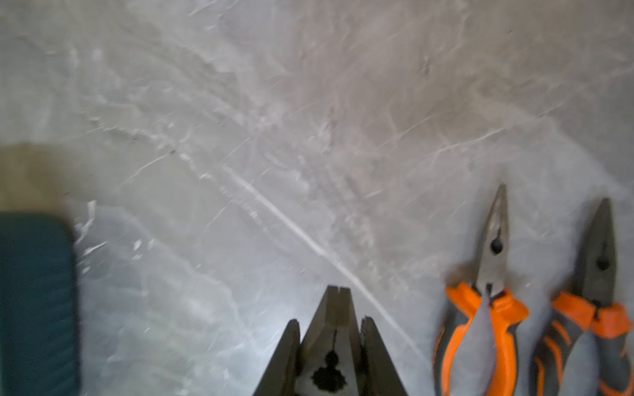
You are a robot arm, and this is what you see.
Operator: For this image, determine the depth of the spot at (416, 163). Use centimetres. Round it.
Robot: 19 cm.
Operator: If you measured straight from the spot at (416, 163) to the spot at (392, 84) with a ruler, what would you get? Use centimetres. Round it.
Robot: 6 cm.
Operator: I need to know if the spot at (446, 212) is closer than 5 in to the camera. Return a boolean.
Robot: False
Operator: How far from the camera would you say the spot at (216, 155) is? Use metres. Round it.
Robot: 0.23 m.
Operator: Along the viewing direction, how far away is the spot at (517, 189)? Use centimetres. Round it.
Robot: 18 cm.
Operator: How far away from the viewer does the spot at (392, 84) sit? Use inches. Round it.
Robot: 8 in.
